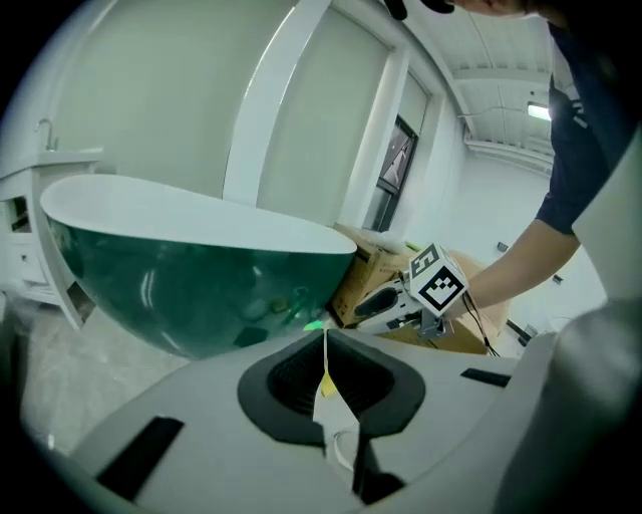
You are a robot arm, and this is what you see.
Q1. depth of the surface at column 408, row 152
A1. Roughly 152 centimeters.

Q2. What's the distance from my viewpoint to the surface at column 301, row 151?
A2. Roughly 93 centimeters.

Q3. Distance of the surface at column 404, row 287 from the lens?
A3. Roughly 24 centimeters.

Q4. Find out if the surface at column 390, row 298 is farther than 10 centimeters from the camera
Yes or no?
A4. Yes.

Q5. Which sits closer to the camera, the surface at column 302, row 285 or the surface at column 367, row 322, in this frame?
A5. The surface at column 367, row 322.

